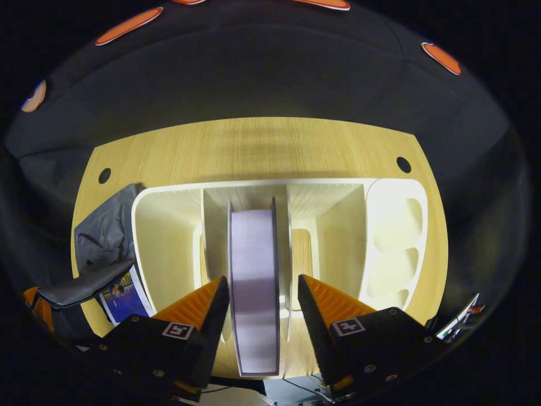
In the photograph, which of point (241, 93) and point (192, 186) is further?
point (241, 93)

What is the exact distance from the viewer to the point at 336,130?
44.8 centimetres

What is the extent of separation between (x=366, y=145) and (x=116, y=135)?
73.5cm

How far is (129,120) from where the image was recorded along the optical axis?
326 mm

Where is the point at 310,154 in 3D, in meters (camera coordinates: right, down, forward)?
(0.098, -0.133, 0.419)

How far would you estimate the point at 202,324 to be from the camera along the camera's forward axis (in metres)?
0.071

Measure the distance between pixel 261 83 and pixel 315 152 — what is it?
0.225m

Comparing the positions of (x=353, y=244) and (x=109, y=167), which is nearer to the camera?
(x=353, y=244)

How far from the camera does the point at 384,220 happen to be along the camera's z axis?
18.2cm

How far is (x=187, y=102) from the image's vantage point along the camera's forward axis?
343 mm

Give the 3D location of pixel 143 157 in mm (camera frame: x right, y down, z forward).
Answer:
(-359, -152, 409)

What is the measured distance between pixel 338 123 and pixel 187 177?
1.472ft

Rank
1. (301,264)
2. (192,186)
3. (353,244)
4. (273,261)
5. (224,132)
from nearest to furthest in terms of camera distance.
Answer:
(273,261), (192,186), (353,244), (301,264), (224,132)

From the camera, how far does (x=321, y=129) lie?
0.448m

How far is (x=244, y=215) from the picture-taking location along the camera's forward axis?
0.119m

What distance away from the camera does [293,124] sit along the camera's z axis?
1.473ft

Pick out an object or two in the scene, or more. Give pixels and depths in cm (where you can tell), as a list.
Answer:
- bookshelf [165, 194]: 16.9 cm
- bag [106, 234]

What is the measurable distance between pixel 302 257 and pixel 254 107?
0.419 metres
